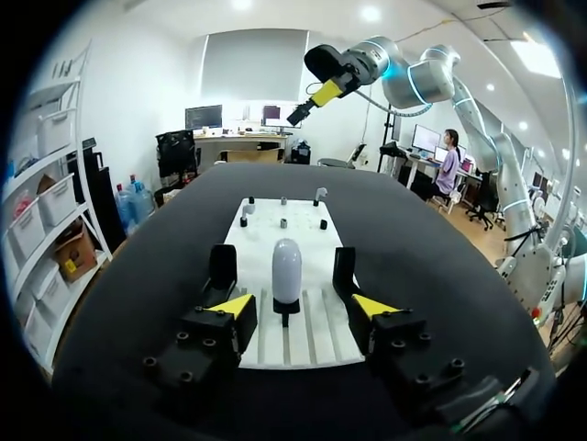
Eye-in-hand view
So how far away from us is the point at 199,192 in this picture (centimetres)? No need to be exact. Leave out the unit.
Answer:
40
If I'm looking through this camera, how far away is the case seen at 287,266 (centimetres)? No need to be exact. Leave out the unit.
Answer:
14
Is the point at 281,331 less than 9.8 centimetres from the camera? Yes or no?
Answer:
no
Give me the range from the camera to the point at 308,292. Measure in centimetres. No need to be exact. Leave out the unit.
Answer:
18
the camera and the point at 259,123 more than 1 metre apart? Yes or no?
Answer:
yes
